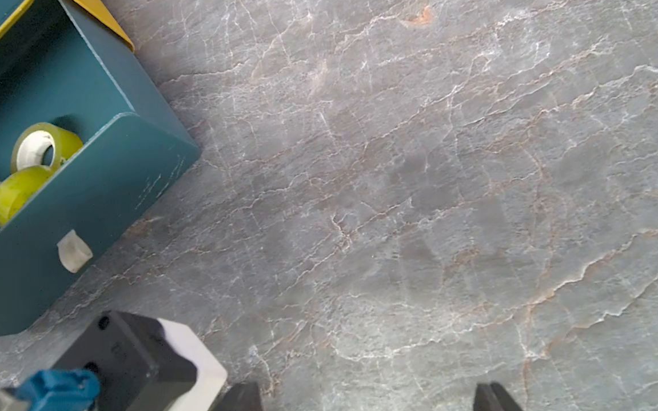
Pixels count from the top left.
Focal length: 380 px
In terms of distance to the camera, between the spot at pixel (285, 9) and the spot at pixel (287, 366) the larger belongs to the spot at pixel (285, 9).
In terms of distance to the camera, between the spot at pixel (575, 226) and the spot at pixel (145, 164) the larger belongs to the spot at pixel (145, 164).
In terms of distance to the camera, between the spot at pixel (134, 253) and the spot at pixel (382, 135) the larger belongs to the spot at pixel (134, 253).
